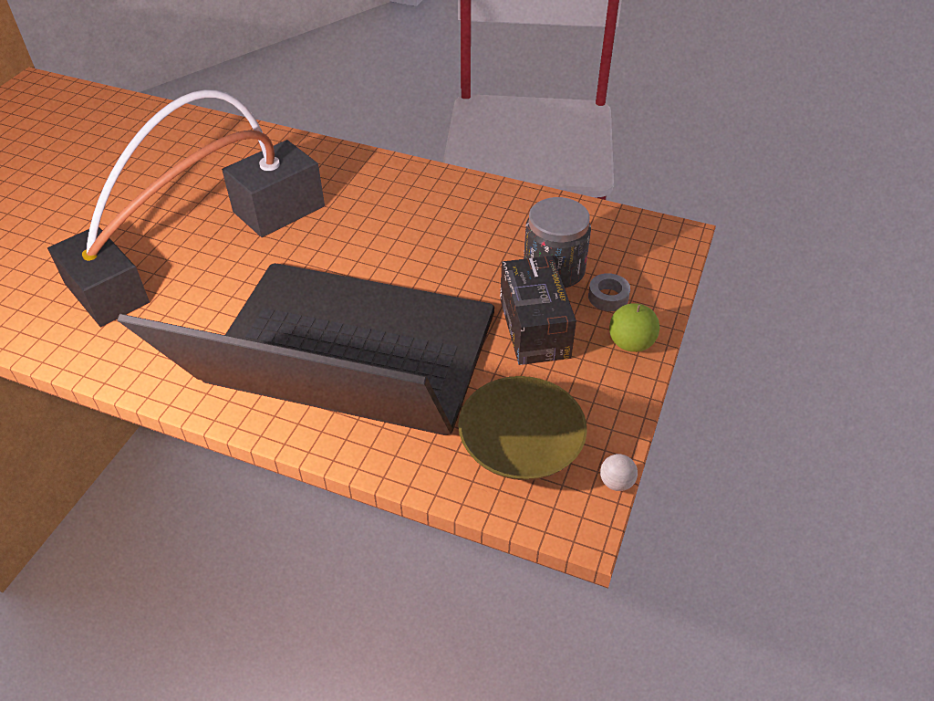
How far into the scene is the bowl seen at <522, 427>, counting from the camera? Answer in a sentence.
The distance from the camera to the bowl seen at <522, 427> is 38.2 inches.
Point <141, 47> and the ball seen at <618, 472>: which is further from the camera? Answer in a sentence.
Between point <141, 47> and the ball seen at <618, 472>, the more distant from the lens is point <141, 47>.
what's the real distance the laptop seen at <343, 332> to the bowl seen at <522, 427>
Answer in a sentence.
A string stretched from the laptop seen at <343, 332> to the bowl seen at <522, 427> would measure 10.4 inches.
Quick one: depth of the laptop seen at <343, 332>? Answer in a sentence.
The distance from the camera to the laptop seen at <343, 332> is 41.8 inches.
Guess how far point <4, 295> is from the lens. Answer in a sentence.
Point <4, 295> appears at a camera distance of 44.4 inches.
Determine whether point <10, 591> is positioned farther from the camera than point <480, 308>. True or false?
True.
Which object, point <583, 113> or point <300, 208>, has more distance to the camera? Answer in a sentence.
Of point <583, 113> and point <300, 208>, the camera is farther from point <583, 113>.
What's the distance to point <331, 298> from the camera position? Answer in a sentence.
Point <331, 298> is at a depth of 43.5 inches.
